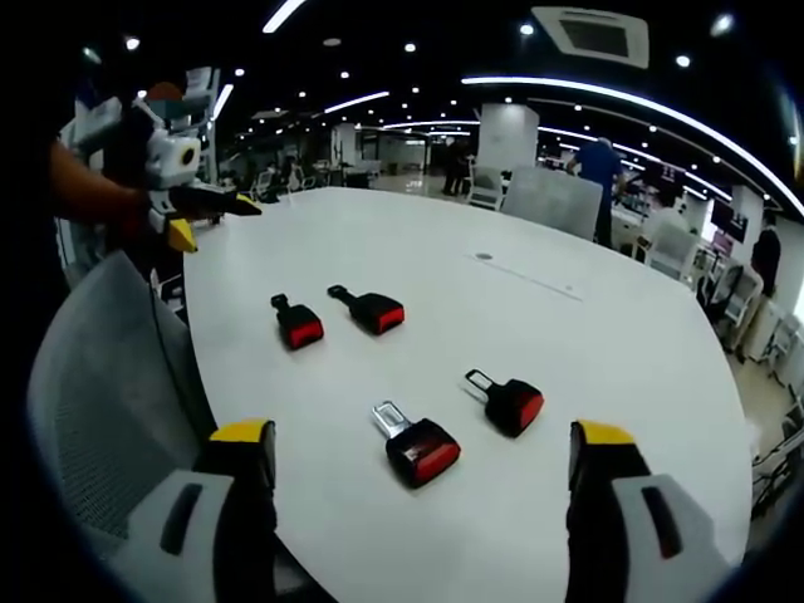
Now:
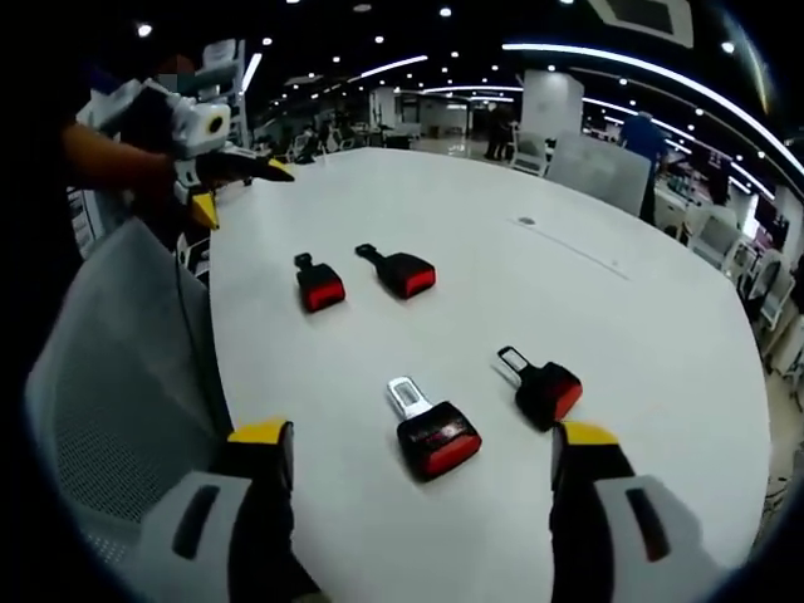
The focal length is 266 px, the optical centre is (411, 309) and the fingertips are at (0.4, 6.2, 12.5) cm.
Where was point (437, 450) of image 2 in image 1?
[423, 459]
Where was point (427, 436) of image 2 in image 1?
[413, 449]
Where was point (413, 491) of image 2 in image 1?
[404, 498]
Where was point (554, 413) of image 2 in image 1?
[520, 423]
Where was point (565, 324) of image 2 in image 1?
[524, 347]
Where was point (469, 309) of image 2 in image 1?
[436, 340]
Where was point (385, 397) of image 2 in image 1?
[370, 421]
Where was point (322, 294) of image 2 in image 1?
[302, 333]
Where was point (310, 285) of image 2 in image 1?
[291, 325]
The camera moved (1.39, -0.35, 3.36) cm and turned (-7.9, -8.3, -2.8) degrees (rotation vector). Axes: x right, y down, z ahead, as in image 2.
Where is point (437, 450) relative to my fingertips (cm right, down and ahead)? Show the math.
Match in image 1: (423, 459)
Lens distortion: too large to triangulate
Depth ≈ 15.9 cm
Right of the camera ≈ 1.7 cm
Down from the camera ≈ 9.4 cm
From the fingertips = (right, down, depth) − fingertips = (1.7, 9.4, 15.9) − (0.4, 6.2, 12.5) = (1.3, 3.2, 3.4) cm
Would closing now pinch that exact spot? no
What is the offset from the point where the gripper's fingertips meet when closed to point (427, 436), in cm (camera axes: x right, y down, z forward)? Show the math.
Match in image 1: (413, 449)
Lens distortion: too large to triangulate
Depth ≈ 16.6 cm
Right of the camera ≈ 1.1 cm
Down from the camera ≈ 8.7 cm
From the fingertips = (right, down, depth) − fingertips = (1.1, 8.7, 16.6) − (0.4, 6.2, 12.5) = (0.7, 2.5, 4.1) cm
Would closing now pinch that exact spot? no
